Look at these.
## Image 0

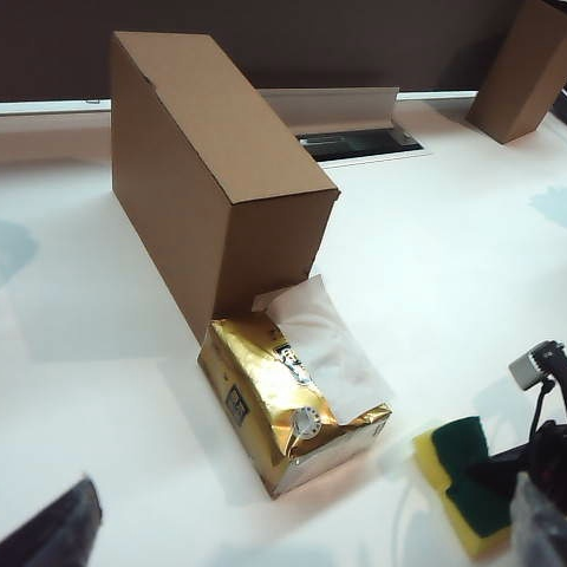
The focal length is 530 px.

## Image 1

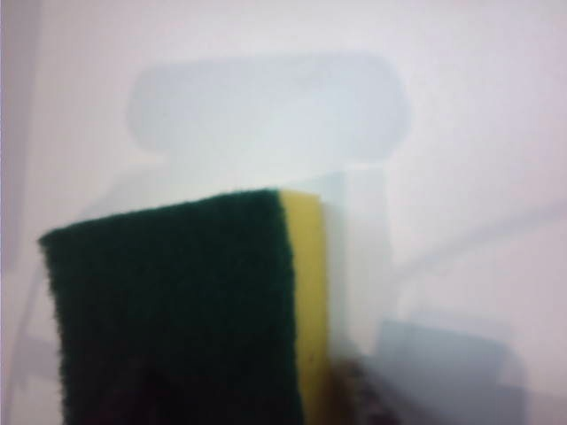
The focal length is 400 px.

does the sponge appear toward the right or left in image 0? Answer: right
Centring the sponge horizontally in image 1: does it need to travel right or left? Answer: right
